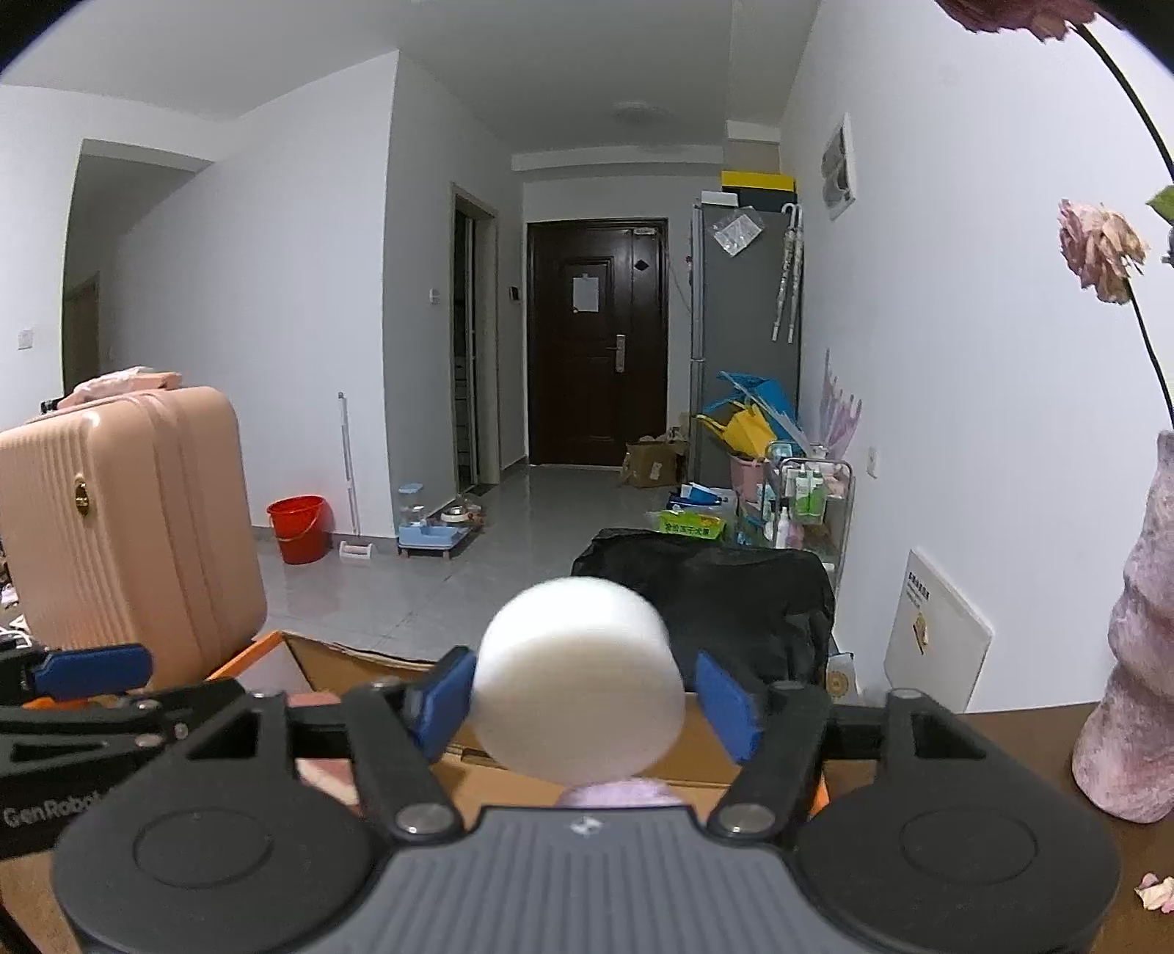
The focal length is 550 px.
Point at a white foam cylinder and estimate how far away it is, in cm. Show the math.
Location: (580, 683)
Endpoints: (476, 667), (684, 700)
Apparent size = √((684 - 476)² + (700 - 667)²) = 211 px
Actual size ≈ 4.9 cm
Depth = focal length × actual size / apparent size = 550 × 4.9 / 211 = 12.8 cm
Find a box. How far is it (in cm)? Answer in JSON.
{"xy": [353, 665], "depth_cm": 31.6}
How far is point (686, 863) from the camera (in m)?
0.049
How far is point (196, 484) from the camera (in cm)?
32.2
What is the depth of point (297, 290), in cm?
232.8
